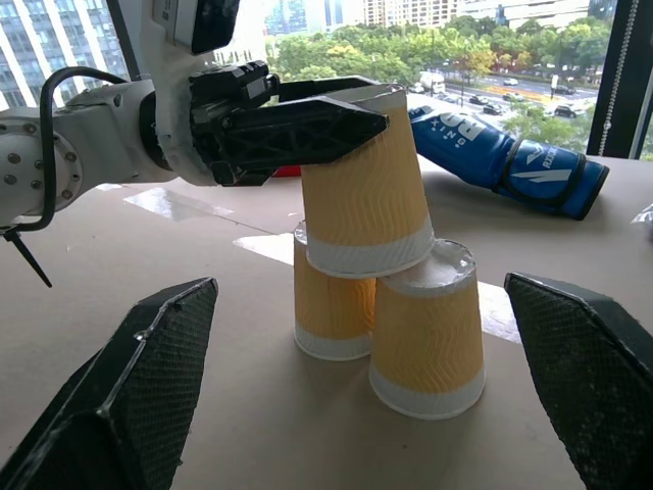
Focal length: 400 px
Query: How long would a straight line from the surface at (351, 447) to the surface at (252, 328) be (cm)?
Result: 12.2 cm or so.
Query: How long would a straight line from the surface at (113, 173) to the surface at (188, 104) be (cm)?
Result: 6.4 cm or so.
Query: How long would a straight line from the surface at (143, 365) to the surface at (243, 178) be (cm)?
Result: 15.2 cm or so.
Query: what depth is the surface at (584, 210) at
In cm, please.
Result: 37.7 cm or so.
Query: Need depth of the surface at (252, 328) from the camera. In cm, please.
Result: That's 29.5 cm.
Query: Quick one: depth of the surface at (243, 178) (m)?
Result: Somewhere near 0.206 m.
